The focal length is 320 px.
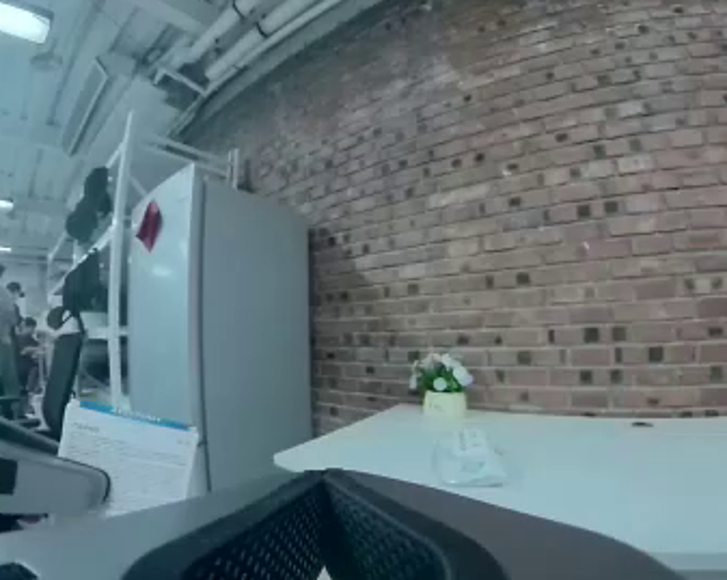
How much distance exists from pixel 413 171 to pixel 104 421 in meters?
1.14

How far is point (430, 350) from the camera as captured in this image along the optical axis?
1.06 m

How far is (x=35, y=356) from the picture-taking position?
2454mm

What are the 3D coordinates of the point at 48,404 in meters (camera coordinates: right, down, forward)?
(-1.616, 0.576, 1.191)

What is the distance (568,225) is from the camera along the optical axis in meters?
0.86

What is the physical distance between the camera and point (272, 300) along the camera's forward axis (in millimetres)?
1098

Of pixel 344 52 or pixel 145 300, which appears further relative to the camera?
pixel 344 52

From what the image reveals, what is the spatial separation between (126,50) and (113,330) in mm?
1813

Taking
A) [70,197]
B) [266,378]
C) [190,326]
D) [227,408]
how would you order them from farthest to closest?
[70,197] > [266,378] > [227,408] > [190,326]

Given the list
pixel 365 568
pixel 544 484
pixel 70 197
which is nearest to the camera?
pixel 365 568

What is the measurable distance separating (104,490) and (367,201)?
1180mm

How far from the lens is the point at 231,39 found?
1373 millimetres

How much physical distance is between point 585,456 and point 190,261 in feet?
3.48

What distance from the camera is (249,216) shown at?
3.377 feet

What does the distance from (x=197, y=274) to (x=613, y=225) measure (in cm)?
117.6

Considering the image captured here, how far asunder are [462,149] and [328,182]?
1.813 ft

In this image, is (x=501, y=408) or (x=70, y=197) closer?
(x=501, y=408)

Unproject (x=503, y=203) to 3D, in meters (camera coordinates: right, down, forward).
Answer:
(0.433, -0.267, 0.961)

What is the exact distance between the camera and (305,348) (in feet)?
4.02

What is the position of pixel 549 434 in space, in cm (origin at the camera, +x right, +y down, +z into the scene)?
(45.4, 34.3, 69.6)

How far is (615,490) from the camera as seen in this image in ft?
1.31

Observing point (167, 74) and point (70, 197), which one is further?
point (70, 197)

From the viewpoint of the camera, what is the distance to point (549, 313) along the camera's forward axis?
2.878 feet
